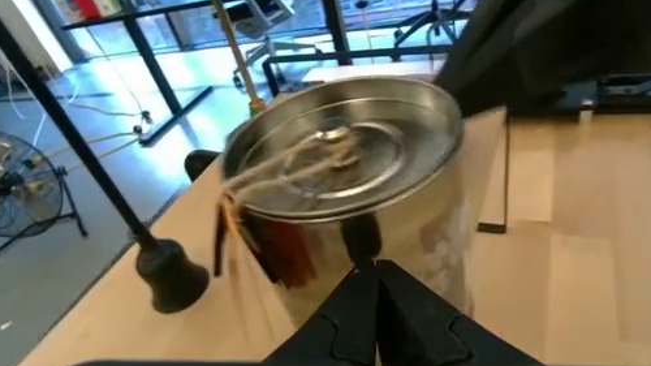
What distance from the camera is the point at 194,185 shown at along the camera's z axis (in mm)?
307

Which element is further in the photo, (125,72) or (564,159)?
(125,72)

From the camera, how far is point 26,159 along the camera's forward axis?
196.6 centimetres

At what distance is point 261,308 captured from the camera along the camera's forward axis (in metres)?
0.201

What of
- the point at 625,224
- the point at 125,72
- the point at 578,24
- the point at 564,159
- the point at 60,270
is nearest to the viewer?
the point at 578,24

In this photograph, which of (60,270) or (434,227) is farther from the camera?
(60,270)

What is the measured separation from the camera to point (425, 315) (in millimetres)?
72

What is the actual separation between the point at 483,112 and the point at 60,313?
2.006 meters

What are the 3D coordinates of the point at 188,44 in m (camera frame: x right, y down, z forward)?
(-1.301, -1.301, 4.070)

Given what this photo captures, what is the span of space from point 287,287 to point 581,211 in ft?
1.181

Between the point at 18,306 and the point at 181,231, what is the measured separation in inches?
79.80

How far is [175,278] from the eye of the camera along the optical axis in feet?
0.689

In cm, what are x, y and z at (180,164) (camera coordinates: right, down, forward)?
(-83.9, -10.2, 245.5)

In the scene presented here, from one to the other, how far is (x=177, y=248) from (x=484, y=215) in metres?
0.304

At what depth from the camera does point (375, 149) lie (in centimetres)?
12.7

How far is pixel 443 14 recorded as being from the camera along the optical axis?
2.758m

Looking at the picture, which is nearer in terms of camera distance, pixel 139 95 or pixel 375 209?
pixel 375 209

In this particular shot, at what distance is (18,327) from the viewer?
5.556ft

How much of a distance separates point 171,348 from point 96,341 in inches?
1.81

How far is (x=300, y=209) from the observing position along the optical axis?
0.110 m

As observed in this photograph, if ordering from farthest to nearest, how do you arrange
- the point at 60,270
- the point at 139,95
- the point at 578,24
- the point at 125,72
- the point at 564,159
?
the point at 125,72, the point at 139,95, the point at 60,270, the point at 564,159, the point at 578,24

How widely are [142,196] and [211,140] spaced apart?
1.792 feet

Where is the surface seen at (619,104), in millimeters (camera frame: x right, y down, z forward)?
(336, -89, 478)
